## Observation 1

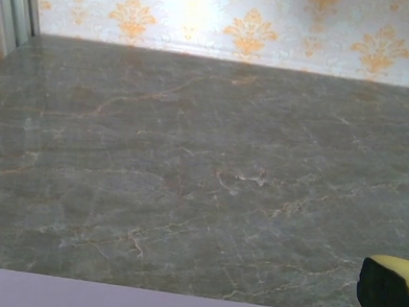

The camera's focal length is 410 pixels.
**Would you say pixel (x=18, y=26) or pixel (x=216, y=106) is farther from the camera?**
pixel (x=18, y=26)

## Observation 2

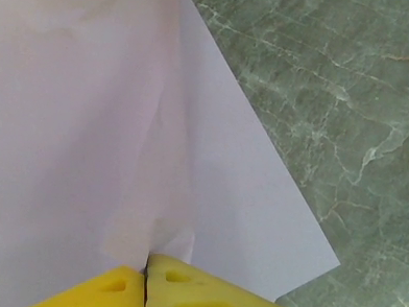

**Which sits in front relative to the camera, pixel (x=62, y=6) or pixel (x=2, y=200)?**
pixel (x=2, y=200)

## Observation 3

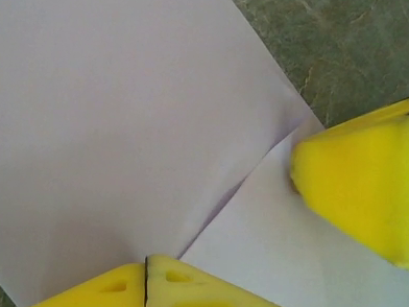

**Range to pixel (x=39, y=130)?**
0.091 meters

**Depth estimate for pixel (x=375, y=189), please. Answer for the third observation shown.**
0.099 meters

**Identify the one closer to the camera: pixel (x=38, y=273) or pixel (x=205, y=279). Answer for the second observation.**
pixel (x=205, y=279)

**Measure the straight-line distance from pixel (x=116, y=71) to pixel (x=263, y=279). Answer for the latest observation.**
0.068 meters

